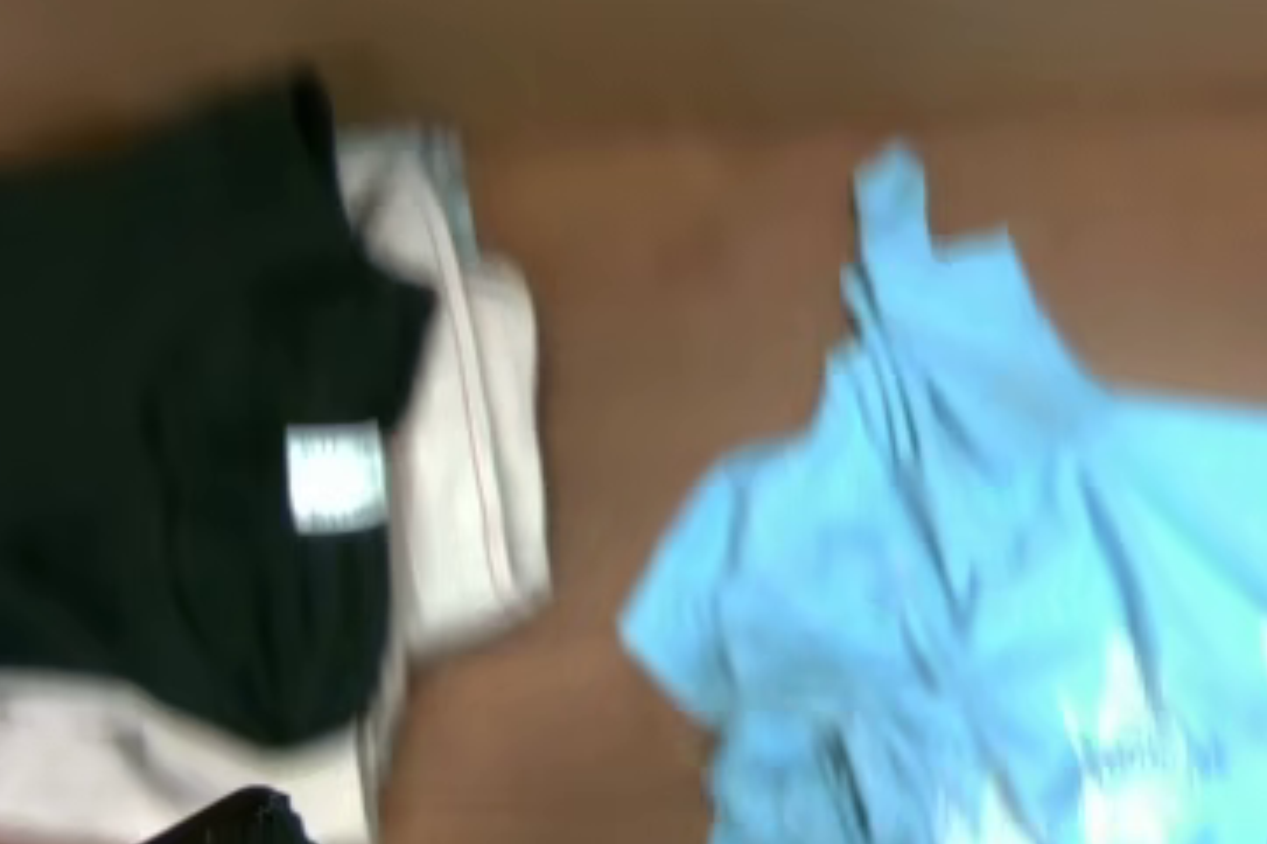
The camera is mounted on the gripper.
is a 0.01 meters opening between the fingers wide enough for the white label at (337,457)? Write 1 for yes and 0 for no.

0

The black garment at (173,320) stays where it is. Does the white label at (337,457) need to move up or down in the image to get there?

Up

